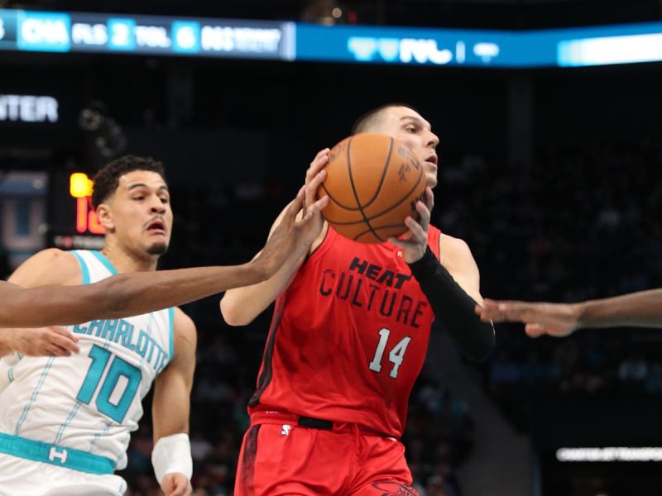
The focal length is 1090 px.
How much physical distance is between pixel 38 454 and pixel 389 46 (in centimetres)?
1353

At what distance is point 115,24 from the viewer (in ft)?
53.0

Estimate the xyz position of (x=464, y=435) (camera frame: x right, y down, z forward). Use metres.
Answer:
(1.90, 2.67, 15.54)

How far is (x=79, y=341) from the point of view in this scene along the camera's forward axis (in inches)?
195

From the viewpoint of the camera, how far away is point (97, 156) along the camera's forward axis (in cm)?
1323

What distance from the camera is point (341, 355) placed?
4227 millimetres

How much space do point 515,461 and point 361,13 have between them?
24.9 feet

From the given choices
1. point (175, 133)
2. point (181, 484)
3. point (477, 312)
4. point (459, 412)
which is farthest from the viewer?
point (175, 133)

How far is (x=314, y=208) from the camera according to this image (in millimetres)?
3783

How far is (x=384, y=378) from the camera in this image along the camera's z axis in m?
4.28

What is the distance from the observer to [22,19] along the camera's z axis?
1524 centimetres

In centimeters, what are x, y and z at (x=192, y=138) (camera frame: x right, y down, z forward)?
(-252, -199, 1986)

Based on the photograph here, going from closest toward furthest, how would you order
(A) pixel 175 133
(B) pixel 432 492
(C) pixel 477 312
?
(C) pixel 477 312, (B) pixel 432 492, (A) pixel 175 133

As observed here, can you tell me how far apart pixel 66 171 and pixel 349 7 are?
672cm

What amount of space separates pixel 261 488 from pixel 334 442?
1.07 ft

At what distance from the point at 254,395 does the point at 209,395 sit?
1177 cm

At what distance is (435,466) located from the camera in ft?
47.0

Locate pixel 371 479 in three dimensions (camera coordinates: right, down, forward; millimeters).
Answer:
(154, 875, 4117)

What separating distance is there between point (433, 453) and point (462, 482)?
952 millimetres

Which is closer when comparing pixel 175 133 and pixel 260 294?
pixel 260 294

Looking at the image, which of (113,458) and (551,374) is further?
(551,374)

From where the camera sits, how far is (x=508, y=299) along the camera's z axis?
17.6m

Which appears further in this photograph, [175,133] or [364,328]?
[175,133]
